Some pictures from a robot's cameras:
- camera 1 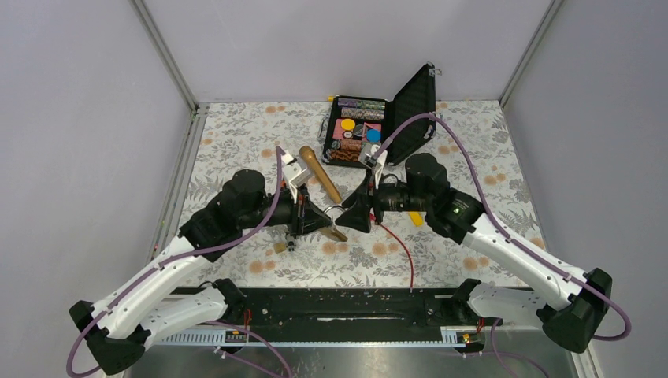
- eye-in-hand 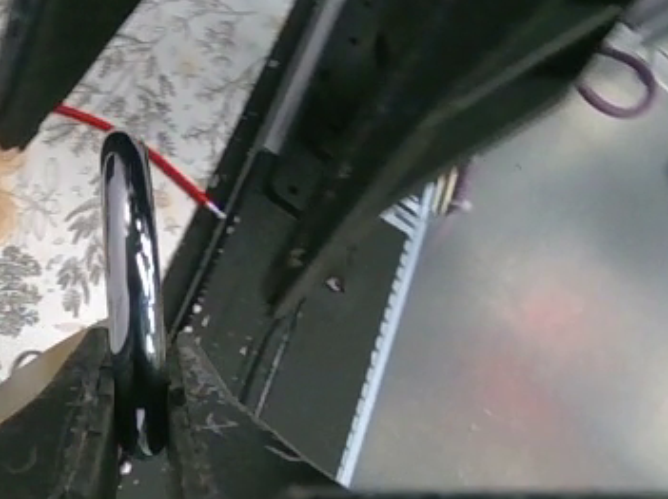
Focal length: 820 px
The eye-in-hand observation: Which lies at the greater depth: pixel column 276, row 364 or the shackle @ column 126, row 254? pixel column 276, row 364
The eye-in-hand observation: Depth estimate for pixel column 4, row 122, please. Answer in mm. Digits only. 144
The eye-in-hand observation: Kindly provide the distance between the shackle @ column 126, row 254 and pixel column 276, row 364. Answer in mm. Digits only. 376
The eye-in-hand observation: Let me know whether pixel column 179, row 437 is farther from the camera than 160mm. No
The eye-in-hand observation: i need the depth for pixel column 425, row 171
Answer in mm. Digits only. 155
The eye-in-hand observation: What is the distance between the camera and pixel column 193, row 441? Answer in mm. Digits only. 91
